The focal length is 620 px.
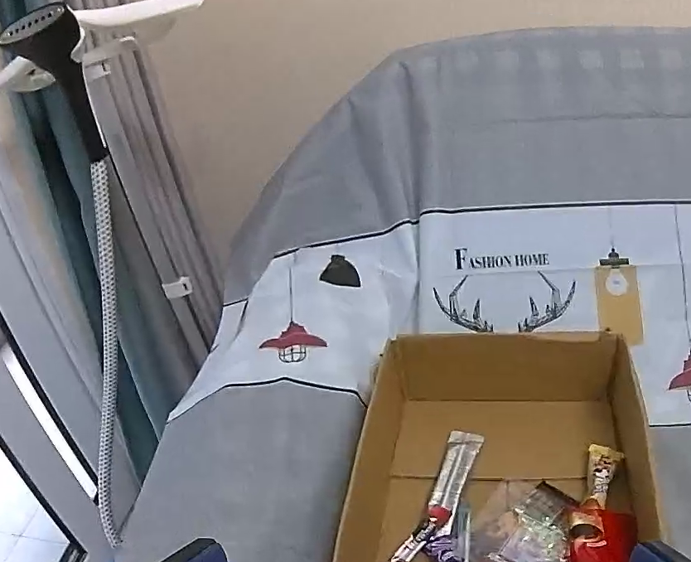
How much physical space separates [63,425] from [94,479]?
0.149m

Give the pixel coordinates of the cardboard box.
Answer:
(497,491)

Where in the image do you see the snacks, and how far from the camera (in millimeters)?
[517,532], 548 millimeters

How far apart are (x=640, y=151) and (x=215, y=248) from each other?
843 millimetres

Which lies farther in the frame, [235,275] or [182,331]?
[182,331]

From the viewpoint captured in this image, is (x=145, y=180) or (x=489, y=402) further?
(x=145, y=180)

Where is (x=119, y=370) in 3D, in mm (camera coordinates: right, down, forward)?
(-417, 148, 1077)

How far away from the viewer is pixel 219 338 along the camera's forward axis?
0.838m

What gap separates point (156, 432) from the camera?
113.7 centimetres

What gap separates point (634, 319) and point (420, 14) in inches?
23.78

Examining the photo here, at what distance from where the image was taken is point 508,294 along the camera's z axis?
809 mm

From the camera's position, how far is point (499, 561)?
1.720 feet

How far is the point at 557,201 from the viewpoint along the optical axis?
81.1 cm

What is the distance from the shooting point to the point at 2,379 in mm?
993

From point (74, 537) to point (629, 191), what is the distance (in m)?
1.208

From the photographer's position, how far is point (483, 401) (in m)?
0.748

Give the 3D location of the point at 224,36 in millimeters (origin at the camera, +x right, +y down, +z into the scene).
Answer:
(-237, -464, 1088)

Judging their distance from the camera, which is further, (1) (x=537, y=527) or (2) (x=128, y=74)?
(2) (x=128, y=74)

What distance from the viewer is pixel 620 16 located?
34.15 inches
